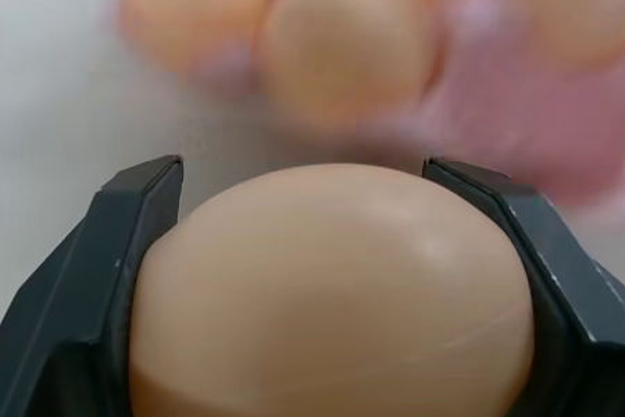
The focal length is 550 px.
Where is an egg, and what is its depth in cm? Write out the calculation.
Location: (332, 316)
Edge pixels: (131, 318), (531, 318)
Size in pixels = 531 - 131 = 400 px
Real size ~ 4.5 cm
Depth = focal length * real size / size in pixels = 550 * 4.5 / 400 = 6.2 cm
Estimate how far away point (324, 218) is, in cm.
6.4
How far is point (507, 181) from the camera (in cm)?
8.6
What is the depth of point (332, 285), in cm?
6.0
